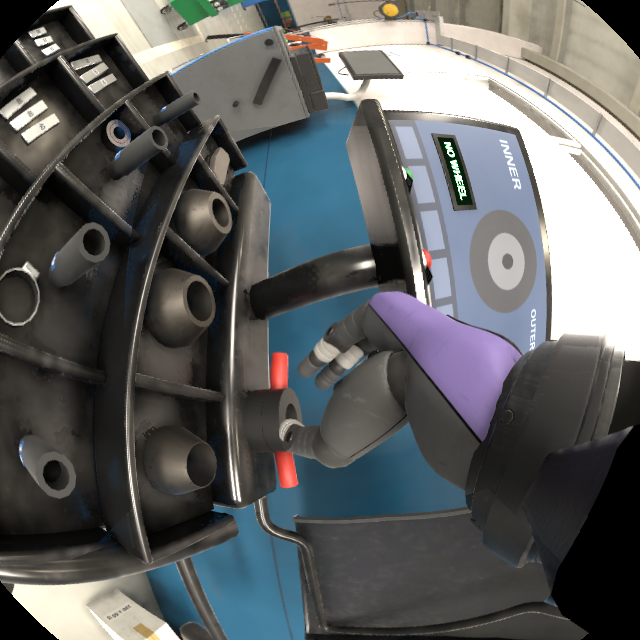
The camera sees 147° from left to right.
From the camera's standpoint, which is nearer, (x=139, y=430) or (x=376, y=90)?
(x=139, y=430)

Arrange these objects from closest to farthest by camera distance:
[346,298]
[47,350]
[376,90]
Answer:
[47,350]
[346,298]
[376,90]

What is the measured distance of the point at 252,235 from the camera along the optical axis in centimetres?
37.5

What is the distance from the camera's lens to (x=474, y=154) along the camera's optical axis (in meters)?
0.224

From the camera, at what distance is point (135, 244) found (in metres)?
0.197

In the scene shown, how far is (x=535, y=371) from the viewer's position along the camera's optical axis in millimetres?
39

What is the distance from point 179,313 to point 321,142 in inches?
53.51

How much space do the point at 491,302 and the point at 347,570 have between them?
1.807 feet

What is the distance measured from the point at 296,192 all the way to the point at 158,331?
99.5cm

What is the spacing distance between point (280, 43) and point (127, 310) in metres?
1.371

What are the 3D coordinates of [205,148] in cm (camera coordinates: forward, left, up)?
(31.5, 19.0, 28.5)

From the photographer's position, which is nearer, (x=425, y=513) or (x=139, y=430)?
(x=139, y=430)

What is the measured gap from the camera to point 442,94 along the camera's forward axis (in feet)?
3.927

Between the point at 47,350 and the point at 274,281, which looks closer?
the point at 47,350

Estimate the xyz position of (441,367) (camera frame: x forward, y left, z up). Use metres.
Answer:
(0.062, -0.033, -0.013)

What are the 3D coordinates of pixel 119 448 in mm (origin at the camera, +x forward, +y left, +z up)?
(120, 143, -92)

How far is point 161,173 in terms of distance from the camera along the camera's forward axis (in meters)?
0.260

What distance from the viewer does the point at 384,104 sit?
121.0 cm

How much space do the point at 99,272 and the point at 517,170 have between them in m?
0.524

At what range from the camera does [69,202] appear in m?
0.124

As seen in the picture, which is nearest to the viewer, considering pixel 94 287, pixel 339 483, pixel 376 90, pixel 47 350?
pixel 47 350

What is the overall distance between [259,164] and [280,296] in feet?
4.105

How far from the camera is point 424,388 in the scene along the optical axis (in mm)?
63
